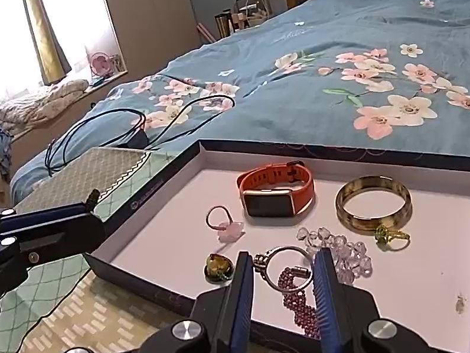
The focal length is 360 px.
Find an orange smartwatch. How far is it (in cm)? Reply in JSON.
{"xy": [261, 203], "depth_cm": 30.2}
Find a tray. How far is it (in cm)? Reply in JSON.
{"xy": [434, 285], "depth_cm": 21.4}
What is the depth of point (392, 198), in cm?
29.7
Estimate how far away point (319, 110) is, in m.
0.590
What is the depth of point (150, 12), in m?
2.438
